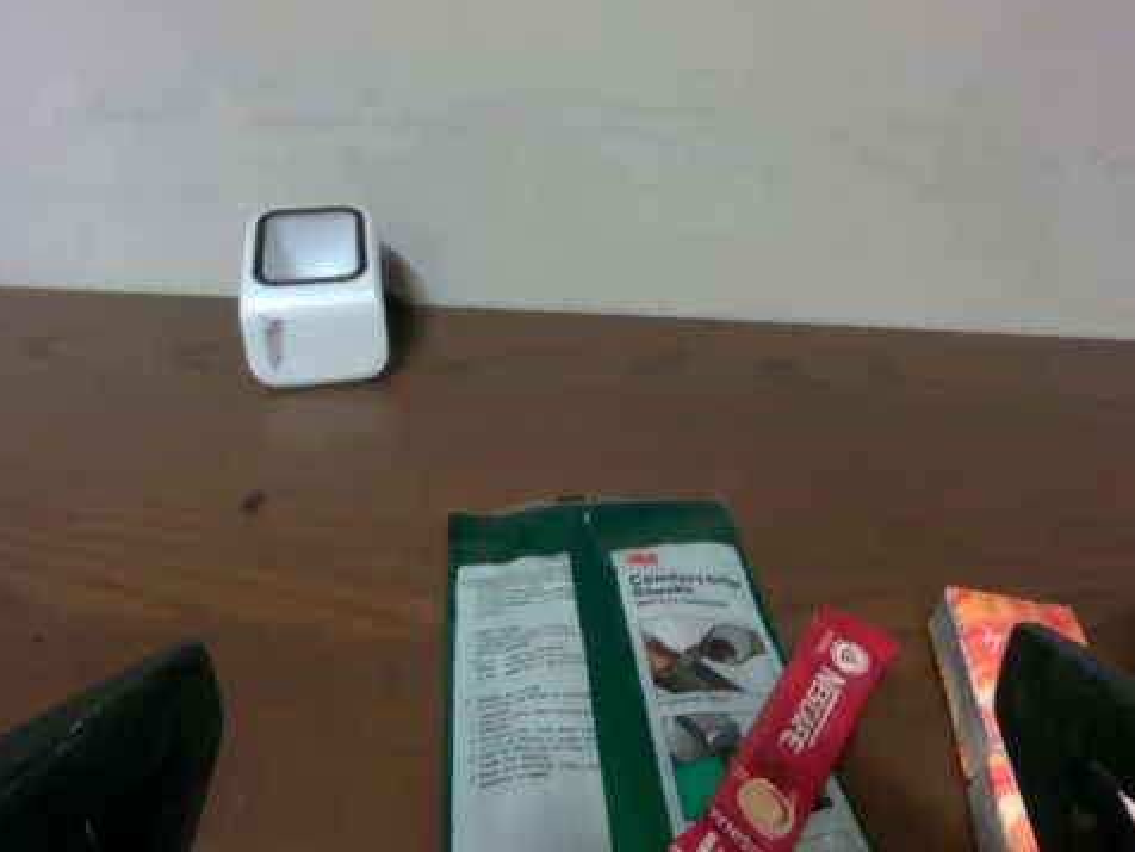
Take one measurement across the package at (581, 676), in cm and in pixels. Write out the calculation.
Physical size ≈ 12.6 cm
Opposite edges: (449, 676), (778, 676)
Size in pixels = 778 - 449 = 329 px
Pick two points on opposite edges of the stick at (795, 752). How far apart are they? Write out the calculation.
Physical size ≈ 2.9 cm
Opposite edges: (752, 725), (829, 773)
Size in pixels = √((829 - 752)² + (773 - 725)²) = 91 px
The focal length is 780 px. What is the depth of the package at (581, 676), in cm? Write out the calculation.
Depth = focal length · physical size / size in pixels = 780 · 12.6 / 329 = 29.9 cm
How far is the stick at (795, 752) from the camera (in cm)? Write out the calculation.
Depth = focal length · physical size / size in pixels = 780 · 2.9 / 91 = 24.9 cm
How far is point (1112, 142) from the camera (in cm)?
52.2
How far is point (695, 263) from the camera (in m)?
0.59
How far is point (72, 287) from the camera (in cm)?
64.9
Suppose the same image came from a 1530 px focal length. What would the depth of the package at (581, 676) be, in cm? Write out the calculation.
Depth = focal length · physical size / size in pixels = 1530 · 12.6 / 329 = 58.6 cm
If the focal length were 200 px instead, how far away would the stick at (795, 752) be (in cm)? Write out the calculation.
Depth = focal length · physical size / size in pixels = 200 · 2.9 / 91 = 6.4 cm
